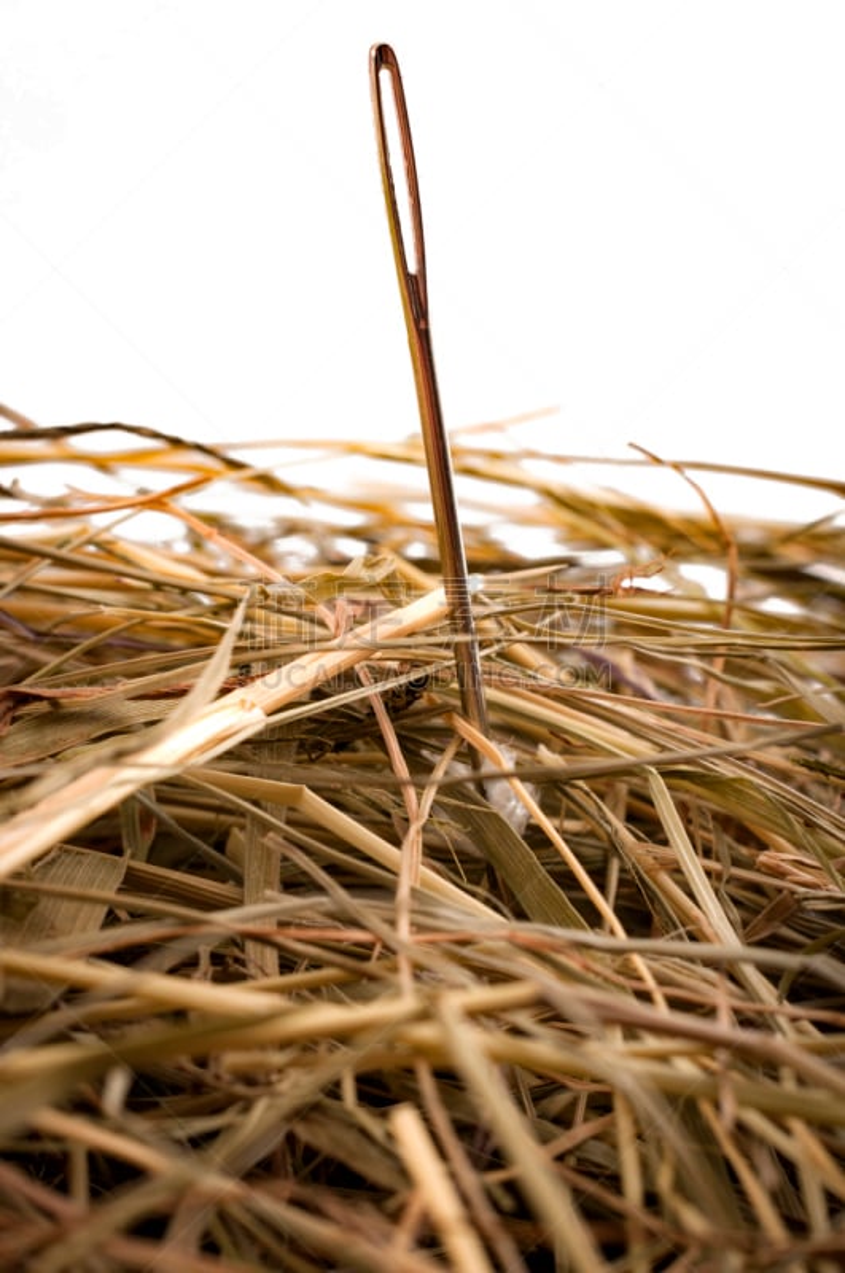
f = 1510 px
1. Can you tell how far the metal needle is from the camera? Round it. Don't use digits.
ten centimetres
